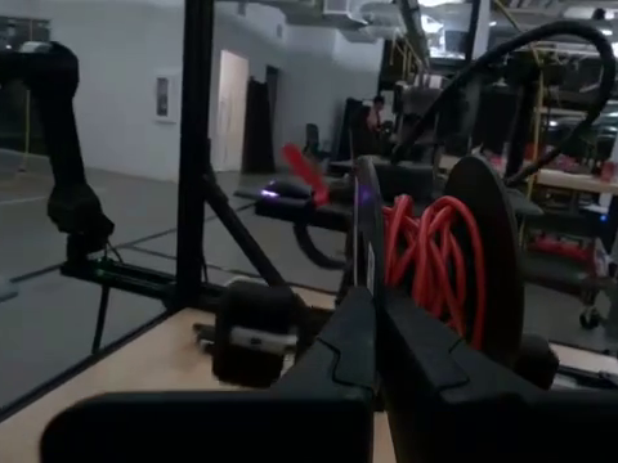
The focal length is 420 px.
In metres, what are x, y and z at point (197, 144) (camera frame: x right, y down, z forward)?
(-0.176, -0.138, 0.675)

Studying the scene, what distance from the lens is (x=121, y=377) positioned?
537mm

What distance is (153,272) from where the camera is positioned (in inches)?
32.68

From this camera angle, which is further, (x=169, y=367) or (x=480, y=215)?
(x=169, y=367)

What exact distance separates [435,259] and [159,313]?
0.695m

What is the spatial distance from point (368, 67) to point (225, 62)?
180.3cm

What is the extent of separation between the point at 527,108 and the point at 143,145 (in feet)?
16.109

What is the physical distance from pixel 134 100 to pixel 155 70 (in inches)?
17.63

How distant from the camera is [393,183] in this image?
285 mm

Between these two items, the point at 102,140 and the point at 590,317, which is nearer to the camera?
the point at 590,317

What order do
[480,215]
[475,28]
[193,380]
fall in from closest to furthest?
[480,215] → [193,380] → [475,28]

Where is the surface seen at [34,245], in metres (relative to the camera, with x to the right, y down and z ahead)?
(-1.954, 0.097, 3.078)

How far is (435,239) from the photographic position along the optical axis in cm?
12.5

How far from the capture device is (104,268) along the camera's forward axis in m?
0.815

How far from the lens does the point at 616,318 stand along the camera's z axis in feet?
7.572

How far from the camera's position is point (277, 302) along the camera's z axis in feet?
0.776

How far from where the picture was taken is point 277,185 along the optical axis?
1173 millimetres
